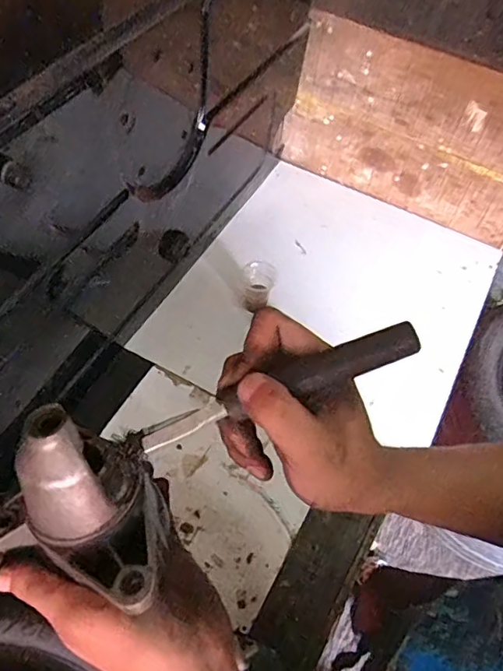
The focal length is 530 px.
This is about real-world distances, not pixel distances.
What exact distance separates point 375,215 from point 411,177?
4.24 inches

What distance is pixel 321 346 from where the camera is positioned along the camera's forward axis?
28.1 centimetres

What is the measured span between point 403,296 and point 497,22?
514 millimetres

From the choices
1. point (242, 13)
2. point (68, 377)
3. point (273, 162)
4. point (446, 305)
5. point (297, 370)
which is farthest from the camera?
point (273, 162)

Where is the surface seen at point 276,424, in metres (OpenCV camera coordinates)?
(0.012, 0.044, 0.260)

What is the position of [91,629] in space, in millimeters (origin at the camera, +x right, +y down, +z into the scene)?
(-82, 151, 271)

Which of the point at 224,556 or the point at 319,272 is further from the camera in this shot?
the point at 319,272

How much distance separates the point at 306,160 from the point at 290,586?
2.990 feet

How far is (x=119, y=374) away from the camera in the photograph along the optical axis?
0.957 meters

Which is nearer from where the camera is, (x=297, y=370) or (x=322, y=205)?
(x=297, y=370)

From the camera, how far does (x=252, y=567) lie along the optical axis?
0.785m

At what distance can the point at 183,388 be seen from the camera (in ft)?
3.078

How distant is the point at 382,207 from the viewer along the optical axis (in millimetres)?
1184

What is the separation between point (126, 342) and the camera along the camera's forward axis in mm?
970

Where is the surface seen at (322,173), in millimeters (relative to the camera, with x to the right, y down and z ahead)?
(168, -382, 1239)

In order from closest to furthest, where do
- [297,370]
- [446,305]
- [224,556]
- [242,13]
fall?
[297,370] → [224,556] → [242,13] → [446,305]

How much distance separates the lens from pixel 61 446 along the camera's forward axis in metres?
0.252

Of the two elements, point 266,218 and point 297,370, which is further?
point 266,218

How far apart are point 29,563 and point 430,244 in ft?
3.439

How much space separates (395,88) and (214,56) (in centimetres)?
38.1

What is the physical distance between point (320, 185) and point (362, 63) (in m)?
0.277

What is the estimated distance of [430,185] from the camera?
1.130 meters

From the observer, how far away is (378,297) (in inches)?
44.54
